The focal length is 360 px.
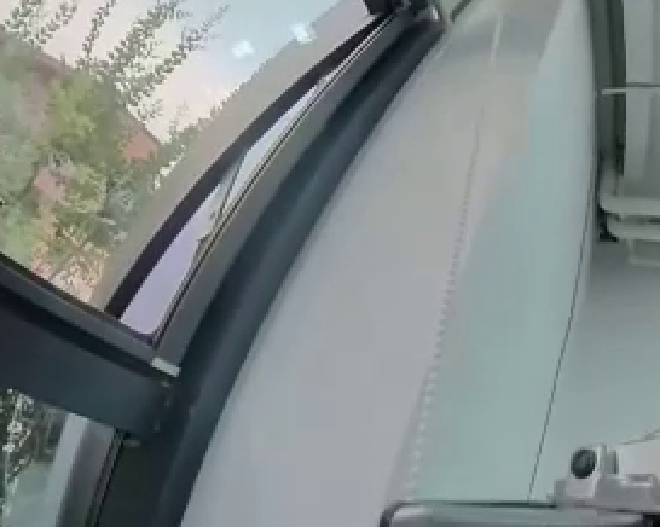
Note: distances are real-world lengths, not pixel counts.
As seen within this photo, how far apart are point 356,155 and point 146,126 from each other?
12.04 inches

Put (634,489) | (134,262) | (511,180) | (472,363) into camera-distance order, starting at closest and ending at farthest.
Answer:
(634,489) → (472,363) → (511,180) → (134,262)

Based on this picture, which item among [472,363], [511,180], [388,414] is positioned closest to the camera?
[388,414]

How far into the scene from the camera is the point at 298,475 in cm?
28.5

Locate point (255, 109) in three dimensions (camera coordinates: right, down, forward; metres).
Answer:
(-0.129, -0.256, 0.643)

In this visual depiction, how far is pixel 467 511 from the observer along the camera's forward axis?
9.9 centimetres

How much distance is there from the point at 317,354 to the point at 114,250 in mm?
369

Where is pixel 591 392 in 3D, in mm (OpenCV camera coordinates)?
(1244, 569, 1376)

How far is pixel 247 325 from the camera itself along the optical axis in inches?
16.69

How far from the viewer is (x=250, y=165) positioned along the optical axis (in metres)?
0.602

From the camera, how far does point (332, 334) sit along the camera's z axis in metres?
0.360

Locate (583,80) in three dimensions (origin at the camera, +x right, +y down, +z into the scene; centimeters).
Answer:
(70.4, -61.3, 94.6)

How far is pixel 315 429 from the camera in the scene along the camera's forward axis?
0.303 meters

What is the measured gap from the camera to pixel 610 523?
0.261ft

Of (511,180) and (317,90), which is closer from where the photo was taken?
(511,180)

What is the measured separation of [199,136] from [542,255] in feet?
1.910

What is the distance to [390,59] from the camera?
652 mm

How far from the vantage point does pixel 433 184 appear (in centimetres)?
41.3

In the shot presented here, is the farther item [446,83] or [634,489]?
[446,83]

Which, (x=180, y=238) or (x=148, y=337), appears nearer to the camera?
(x=148, y=337)

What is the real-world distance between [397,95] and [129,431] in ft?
2.000

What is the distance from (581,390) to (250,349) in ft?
5.574

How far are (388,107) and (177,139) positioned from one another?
32.1 cm
